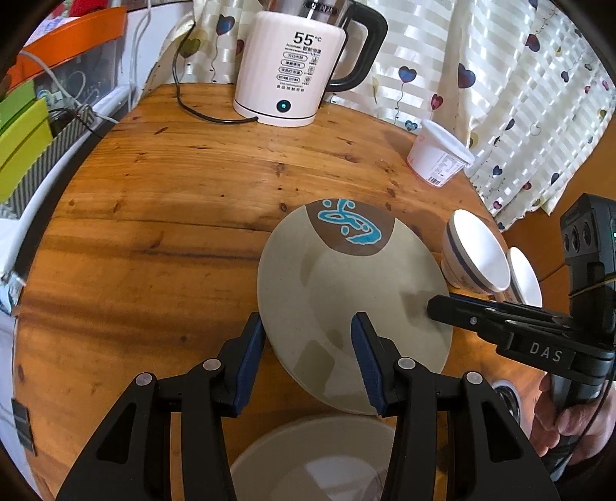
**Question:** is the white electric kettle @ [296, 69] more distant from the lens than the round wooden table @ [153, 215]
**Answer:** yes

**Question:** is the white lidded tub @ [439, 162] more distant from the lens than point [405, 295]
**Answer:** yes

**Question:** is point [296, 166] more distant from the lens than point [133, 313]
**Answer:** yes

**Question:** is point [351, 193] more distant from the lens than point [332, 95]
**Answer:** no

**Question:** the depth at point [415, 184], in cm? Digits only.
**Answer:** 35.3

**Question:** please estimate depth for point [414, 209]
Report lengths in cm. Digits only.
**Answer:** 31.1

